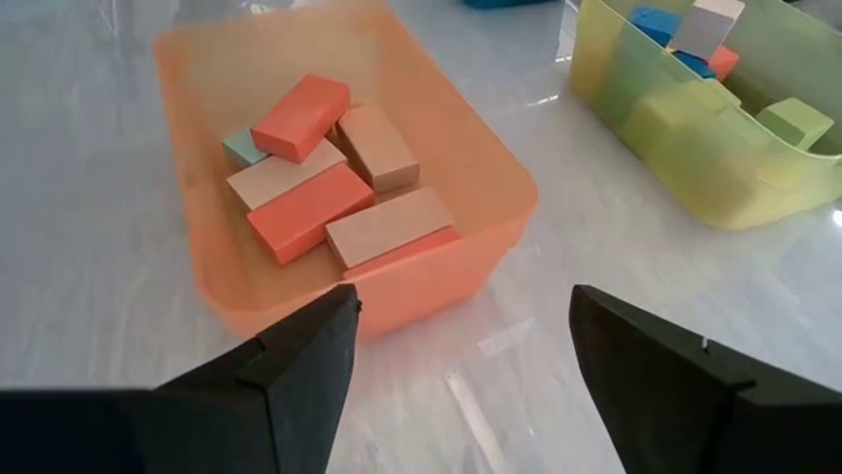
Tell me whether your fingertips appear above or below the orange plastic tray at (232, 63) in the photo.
below
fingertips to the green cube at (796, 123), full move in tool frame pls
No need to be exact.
right 22 cm, up 3 cm, forward 18 cm
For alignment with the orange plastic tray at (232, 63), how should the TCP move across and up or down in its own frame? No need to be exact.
left 12 cm, up 6 cm
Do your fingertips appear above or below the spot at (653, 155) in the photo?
below
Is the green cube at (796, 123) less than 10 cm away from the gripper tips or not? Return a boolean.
false
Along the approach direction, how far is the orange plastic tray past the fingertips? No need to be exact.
16 cm
